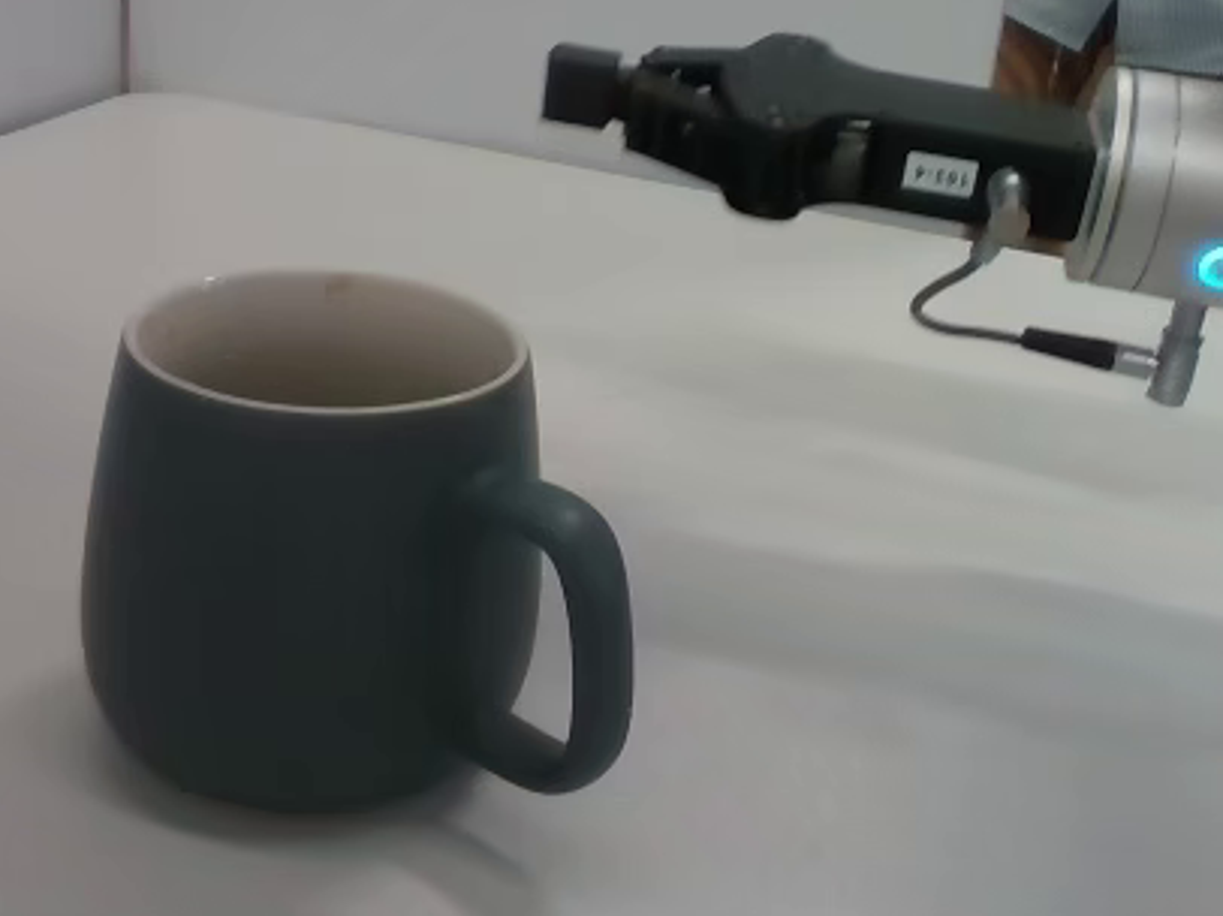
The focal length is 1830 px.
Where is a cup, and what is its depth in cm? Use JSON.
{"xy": [323, 525], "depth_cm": 33.9}
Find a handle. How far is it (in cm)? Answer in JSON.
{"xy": [546, 516], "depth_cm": 33.1}
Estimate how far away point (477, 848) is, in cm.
35.8
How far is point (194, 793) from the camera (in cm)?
36.5
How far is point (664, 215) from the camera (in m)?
0.76
